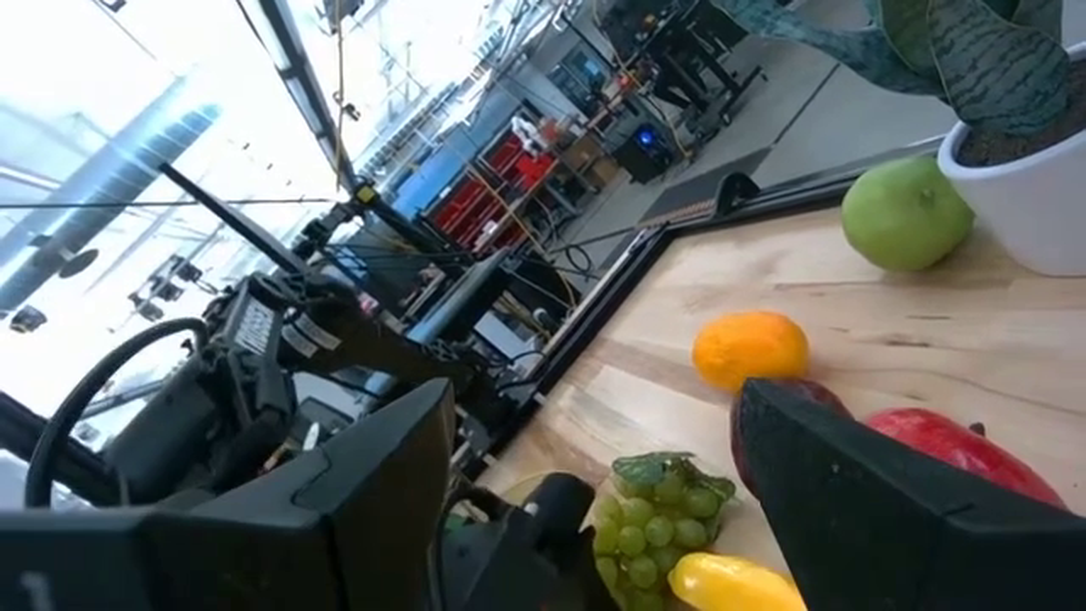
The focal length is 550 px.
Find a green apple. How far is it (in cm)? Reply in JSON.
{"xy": [906, 214], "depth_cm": 33.6}
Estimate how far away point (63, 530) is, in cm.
3.5
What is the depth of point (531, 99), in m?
4.97
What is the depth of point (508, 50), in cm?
485.2
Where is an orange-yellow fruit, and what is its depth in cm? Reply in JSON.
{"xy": [752, 341], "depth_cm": 37.3}
